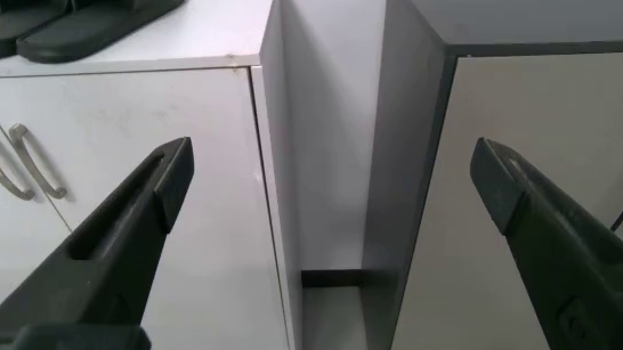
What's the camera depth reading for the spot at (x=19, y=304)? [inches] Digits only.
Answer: 2.6
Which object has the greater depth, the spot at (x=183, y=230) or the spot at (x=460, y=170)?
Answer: spot at (x=183, y=230)
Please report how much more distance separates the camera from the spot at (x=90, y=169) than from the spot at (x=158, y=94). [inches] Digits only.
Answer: 3.1
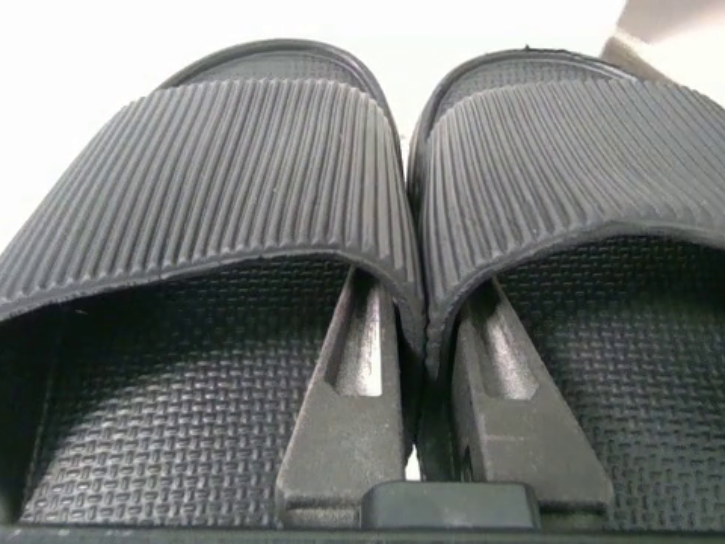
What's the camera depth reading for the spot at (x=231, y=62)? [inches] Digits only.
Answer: 5.9
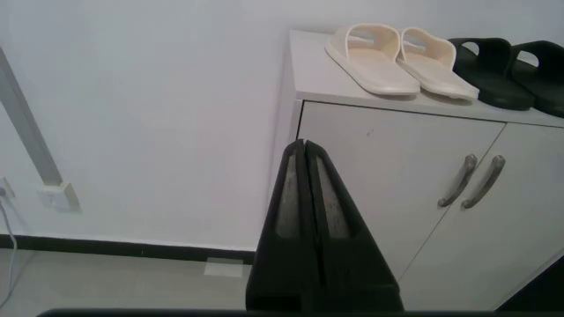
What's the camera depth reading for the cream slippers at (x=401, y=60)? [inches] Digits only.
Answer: 16.3
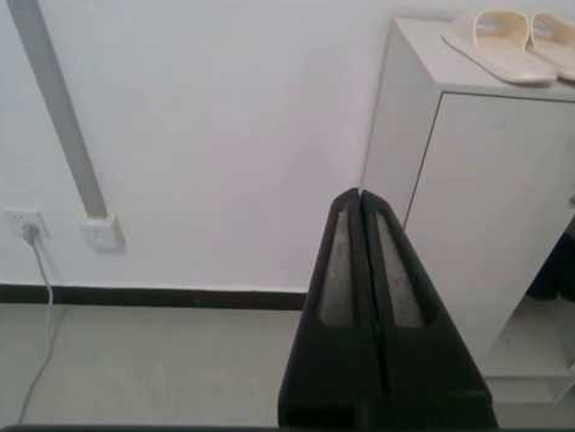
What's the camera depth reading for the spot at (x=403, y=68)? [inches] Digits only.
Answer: 23.1
